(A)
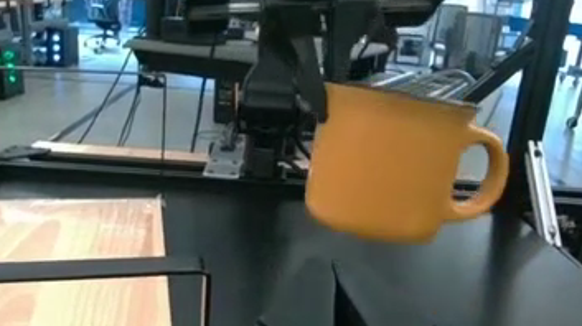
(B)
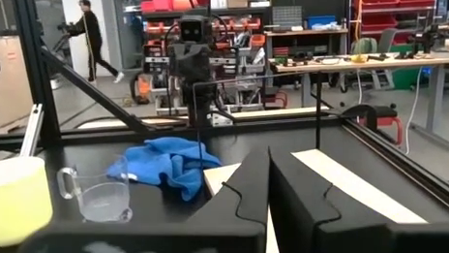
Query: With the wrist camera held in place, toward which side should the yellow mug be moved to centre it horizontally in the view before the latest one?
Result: left
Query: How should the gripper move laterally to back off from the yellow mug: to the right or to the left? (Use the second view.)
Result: right
